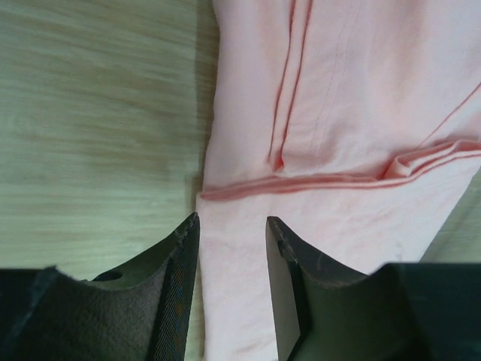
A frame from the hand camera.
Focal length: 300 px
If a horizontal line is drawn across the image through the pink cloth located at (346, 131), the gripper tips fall below it.
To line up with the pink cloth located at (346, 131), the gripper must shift right.
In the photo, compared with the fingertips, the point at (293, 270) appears lower.
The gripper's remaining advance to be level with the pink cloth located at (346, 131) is 53 mm.
